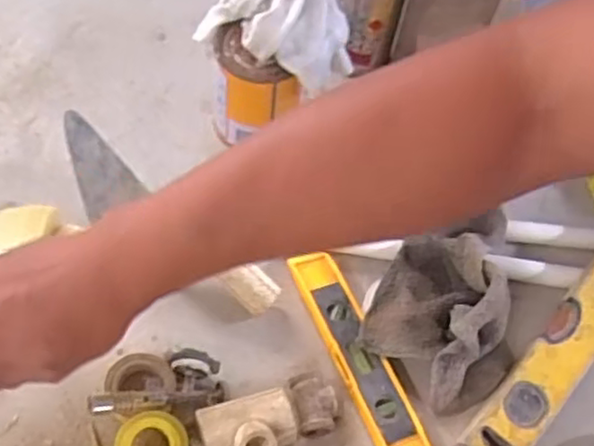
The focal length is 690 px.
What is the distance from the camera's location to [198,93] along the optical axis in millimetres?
749

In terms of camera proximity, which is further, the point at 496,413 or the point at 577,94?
the point at 496,413

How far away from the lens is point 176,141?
0.705 m

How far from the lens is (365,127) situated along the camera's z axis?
34.9 cm

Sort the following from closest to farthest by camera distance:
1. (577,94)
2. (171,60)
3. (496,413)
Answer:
(577,94) → (496,413) → (171,60)

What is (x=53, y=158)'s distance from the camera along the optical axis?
679 millimetres

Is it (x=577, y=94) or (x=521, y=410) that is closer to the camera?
(x=577, y=94)

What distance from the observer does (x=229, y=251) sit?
0.372 metres

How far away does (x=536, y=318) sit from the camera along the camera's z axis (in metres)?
0.629

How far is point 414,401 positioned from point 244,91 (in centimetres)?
31.3

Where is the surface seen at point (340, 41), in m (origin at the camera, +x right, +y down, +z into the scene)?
(0.039, -0.159, 0.638)

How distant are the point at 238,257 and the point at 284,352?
0.228 metres

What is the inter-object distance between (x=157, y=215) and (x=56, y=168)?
34.7 cm

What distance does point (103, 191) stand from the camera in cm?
61.0

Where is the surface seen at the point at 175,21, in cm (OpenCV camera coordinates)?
(-13.9, -22.8, 82.3)

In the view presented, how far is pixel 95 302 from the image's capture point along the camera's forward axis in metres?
0.371

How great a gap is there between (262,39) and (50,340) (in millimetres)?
347

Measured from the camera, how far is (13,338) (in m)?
0.365

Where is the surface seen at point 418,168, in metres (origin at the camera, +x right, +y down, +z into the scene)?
(0.060, -0.026, 0.343)

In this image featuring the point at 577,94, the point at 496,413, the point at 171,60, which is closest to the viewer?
the point at 577,94

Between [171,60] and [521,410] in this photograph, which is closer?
[521,410]

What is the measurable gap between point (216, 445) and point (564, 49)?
0.346m

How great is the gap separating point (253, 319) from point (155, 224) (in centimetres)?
24.9
